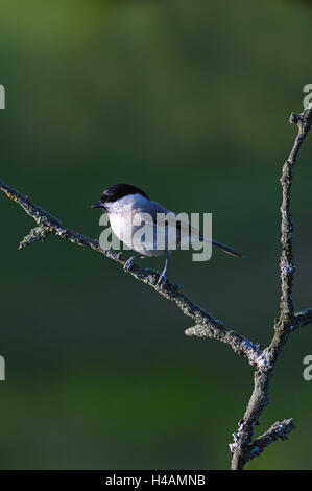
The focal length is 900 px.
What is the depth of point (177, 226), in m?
0.663
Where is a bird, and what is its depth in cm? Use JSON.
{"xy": [133, 217], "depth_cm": 64.7}
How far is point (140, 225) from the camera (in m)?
0.655
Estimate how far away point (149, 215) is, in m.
0.669
